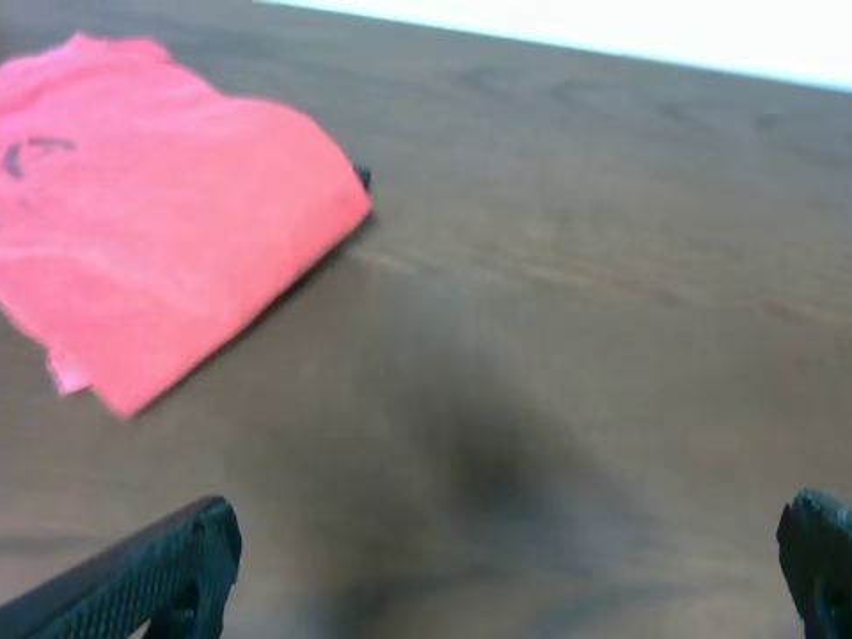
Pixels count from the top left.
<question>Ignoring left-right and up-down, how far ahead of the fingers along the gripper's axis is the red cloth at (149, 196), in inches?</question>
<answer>about 9.4 in</answer>
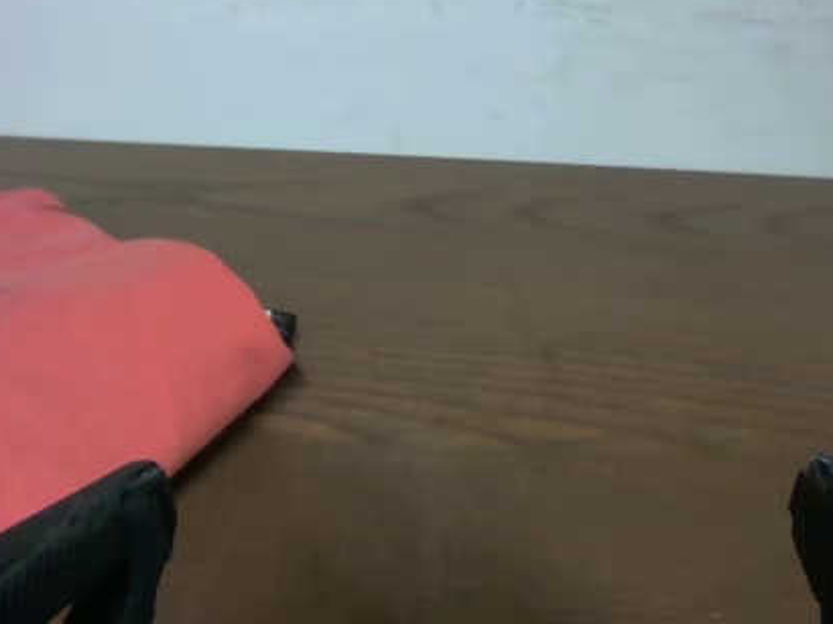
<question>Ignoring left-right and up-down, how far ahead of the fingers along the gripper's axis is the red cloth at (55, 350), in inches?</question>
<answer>about 6.2 in</answer>
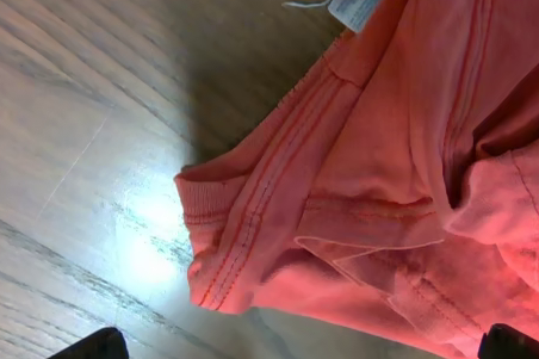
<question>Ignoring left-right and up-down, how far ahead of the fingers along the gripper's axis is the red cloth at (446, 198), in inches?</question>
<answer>about 2.4 in</answer>
